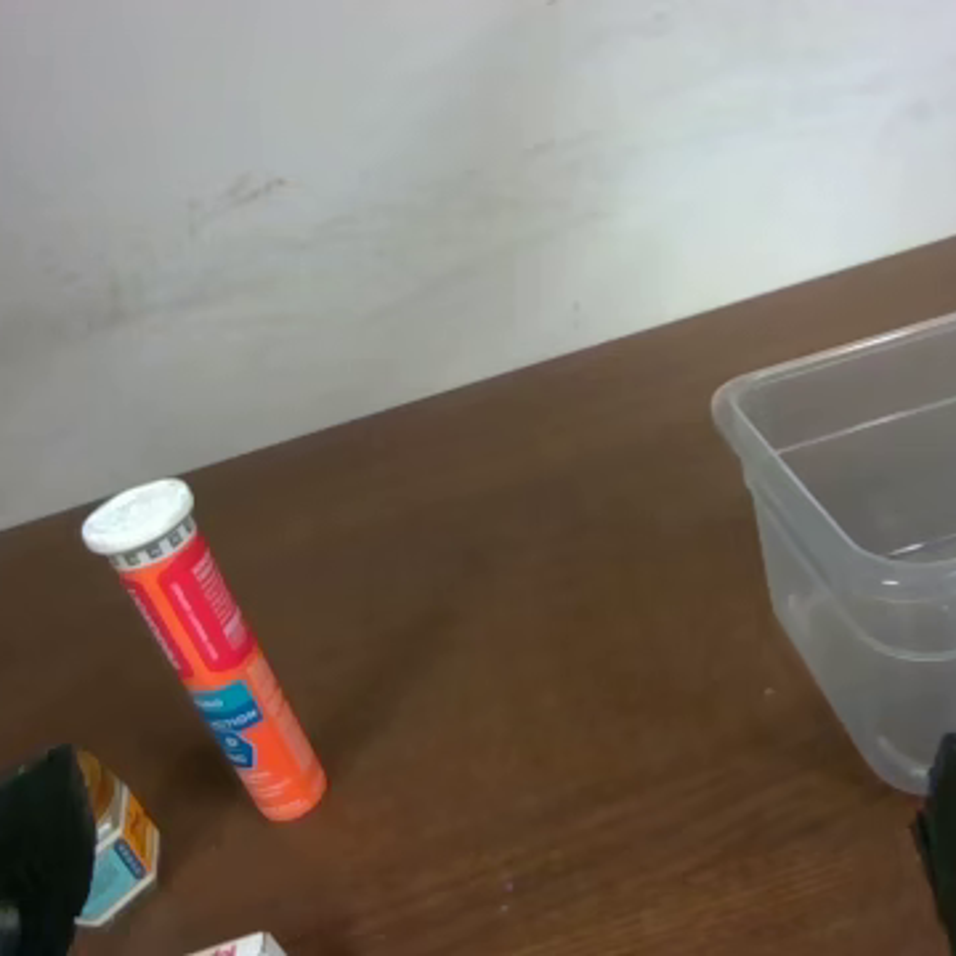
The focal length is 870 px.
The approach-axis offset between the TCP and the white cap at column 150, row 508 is 6.4 in.
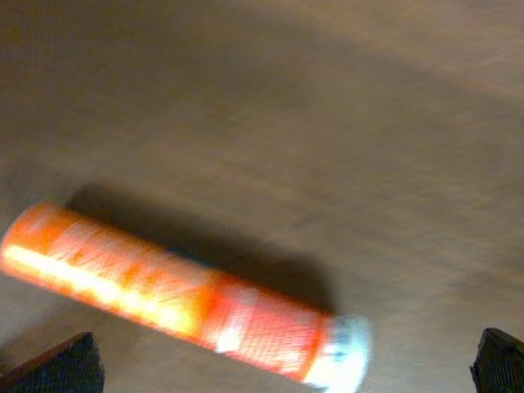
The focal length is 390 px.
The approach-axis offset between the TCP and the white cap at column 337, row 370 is 1.5 in.
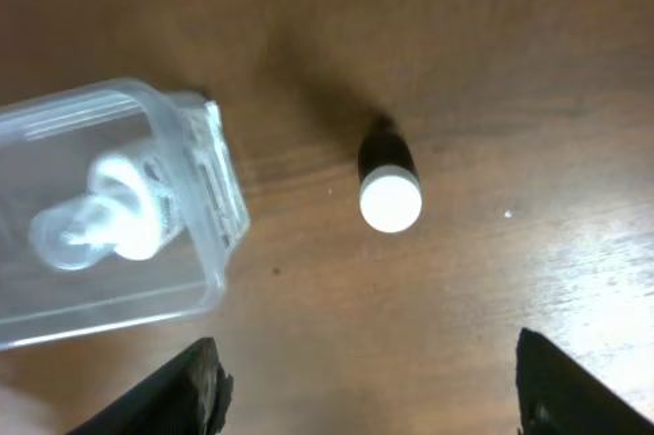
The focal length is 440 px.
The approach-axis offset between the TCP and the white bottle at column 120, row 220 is 4.8 in.
